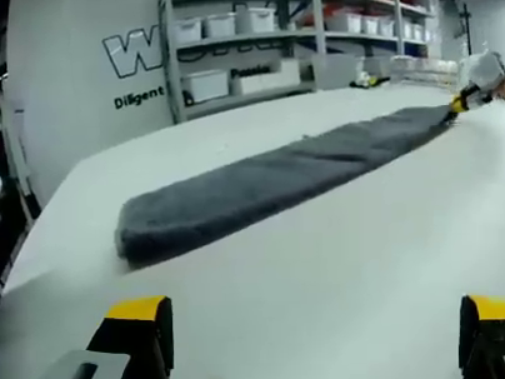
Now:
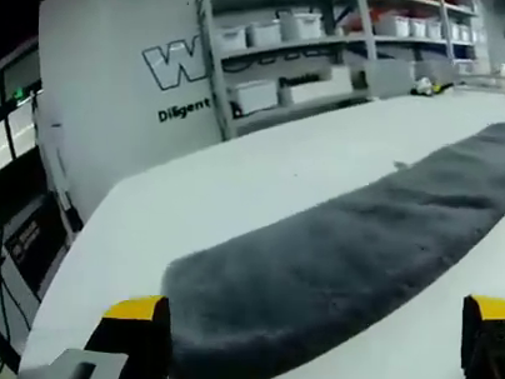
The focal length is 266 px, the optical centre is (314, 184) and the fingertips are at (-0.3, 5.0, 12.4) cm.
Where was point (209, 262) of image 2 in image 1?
[155, 197]
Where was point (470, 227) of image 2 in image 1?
[340, 171]
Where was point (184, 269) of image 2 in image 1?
[136, 203]
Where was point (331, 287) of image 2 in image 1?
[233, 206]
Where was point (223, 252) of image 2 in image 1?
[165, 191]
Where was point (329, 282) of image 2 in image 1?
[233, 203]
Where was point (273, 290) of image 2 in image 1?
[194, 208]
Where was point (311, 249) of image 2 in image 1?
[225, 186]
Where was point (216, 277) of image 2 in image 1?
[159, 203]
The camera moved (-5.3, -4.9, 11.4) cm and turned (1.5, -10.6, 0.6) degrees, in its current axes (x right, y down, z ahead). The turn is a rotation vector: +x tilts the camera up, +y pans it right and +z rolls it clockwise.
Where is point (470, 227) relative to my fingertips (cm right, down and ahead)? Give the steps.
Same point in image 1: (340, 171)
Lens distortion: too large to triangulate
Depth ~ 22.4 cm
Right of the camera ~ 15.2 cm
Down from the camera ~ 4.2 cm
From the fingertips = (right, down, depth) - fingertips = (15.2, 4.2, 22.4) - (-0.3, 5.0, 12.4) = (15.5, -0.8, 10.0) cm
Between the fingers? no
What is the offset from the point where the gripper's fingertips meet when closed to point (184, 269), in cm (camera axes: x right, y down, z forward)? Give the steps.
Same point in image 1: (136, 203)
Lens distortion: too large to triangulate
Depth ~ 24.0 cm
Right of the camera ~ -13.4 cm
Down from the camera ~ 8.8 cm
From the fingertips = (right, down, depth) - fingertips = (-13.4, 8.8, 24.0) - (-0.3, 5.0, 12.4) = (-13.1, 3.8, 11.6) cm
Between the fingers? no
